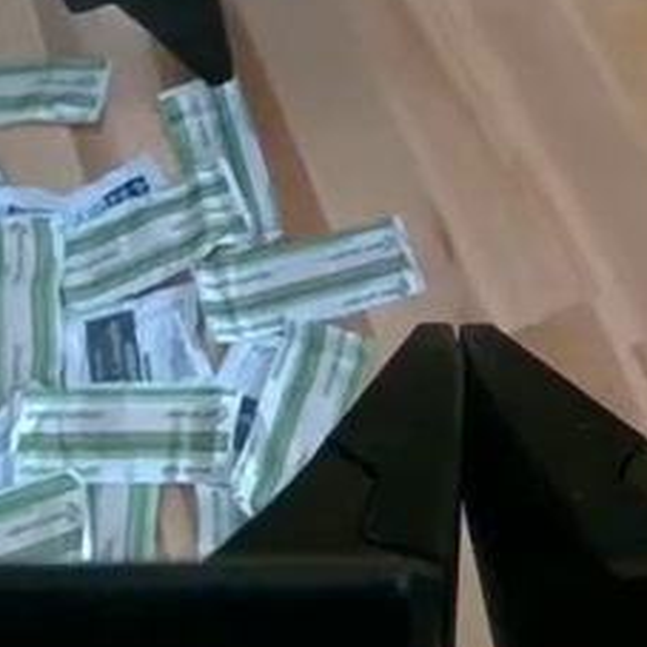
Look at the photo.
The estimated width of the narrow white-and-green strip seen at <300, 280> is 34mm.
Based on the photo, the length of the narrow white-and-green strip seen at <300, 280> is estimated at 86mm.
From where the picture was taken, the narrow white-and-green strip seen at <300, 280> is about 368mm away.
